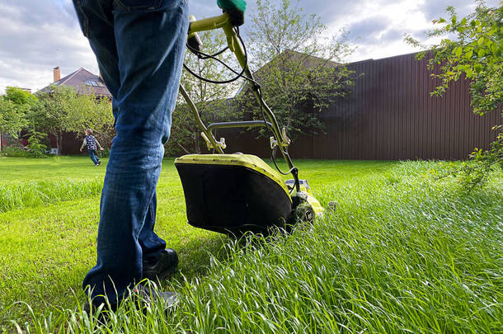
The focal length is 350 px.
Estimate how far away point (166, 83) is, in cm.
125.3
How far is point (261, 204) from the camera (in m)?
1.701
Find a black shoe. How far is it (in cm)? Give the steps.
Position in the image: (162, 265)
Edge pixels: (143, 278), (176, 255)
Size in pixels = √((176 - 143)² + (278 - 255)²) = 40 px
Actual size ≈ 18.7 cm
Depth = focal length · actual size / size in pixels = 350 · 18.7 / 40 = 163.6 cm
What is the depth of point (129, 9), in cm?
117.3
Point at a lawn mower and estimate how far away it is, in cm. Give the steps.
Position in the image: (241, 173)
Edge pixels: (204, 20), (257, 232)
Size in pixels = √((257 - 204)² + (232 - 20)²) = 219 px
Actual size ≈ 106.1 cm
Depth = focal length · actual size / size in pixels = 350 · 106.1 / 219 = 169.6 cm
